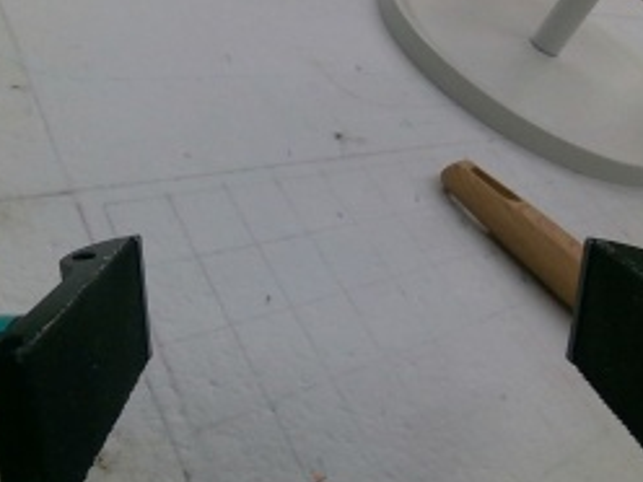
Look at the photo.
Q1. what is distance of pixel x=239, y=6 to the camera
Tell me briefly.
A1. Close to 0.268 m.

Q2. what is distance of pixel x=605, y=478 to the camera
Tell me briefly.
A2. Close to 0.167 m.

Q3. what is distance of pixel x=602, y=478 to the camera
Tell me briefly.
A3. Close to 0.167 m.

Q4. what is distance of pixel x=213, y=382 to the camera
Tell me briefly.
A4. Close to 0.140 m.

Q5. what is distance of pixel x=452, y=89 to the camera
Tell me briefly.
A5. Close to 0.283 m.

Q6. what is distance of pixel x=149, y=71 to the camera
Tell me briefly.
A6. Close to 0.210 m.

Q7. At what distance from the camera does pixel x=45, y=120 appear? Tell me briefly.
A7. Estimated at 0.175 m.

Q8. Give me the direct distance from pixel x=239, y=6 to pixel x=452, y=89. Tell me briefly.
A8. roughly 0.111 m

